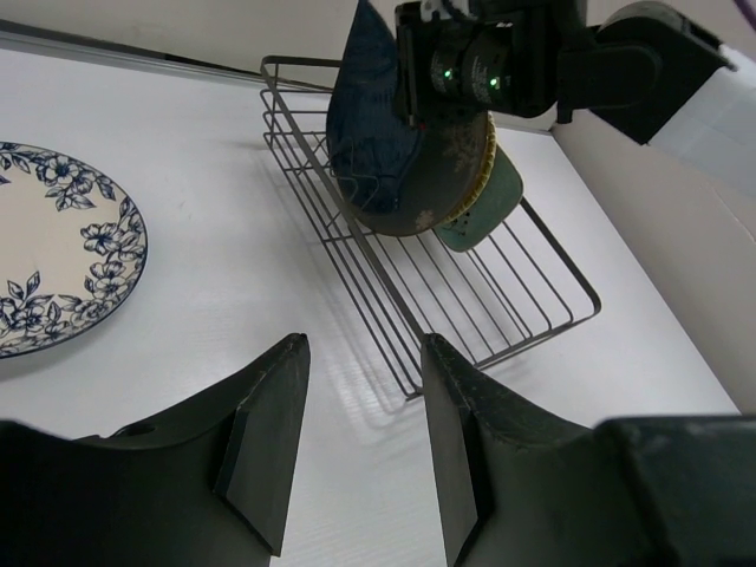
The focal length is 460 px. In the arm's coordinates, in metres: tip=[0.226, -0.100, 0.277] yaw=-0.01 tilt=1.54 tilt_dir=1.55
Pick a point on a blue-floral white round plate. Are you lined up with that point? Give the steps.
Blue-floral white round plate: at (72, 229)
Spot straight below the gripper: (232, 509)
Gap right in the picture ≈ -0.183 m
Gap up in the picture ≈ 0.214 m
Picture right, in the arm's axes = (cos(yaw), sin(yaw)) = (cos(-0.01), sin(-0.01)) = (1.000, -0.010)
Picture up, in the arm's axes = (-sin(yaw), cos(yaw)) = (0.010, 1.000)
Move = gap right · picture right + gap up · picture up = -0.183 · (1.000, -0.010) + 0.214 · (0.010, 1.000) = (-0.181, 0.216) m
New position = tip + move = (0.226, -0.100) + (-0.181, 0.216) = (0.045, 0.116) m
Distance to move = √((-0.181)² + 0.216²) = 0.282 m
Lined up (within 0.02 m)? 0.282 ≥ 0.02, so no
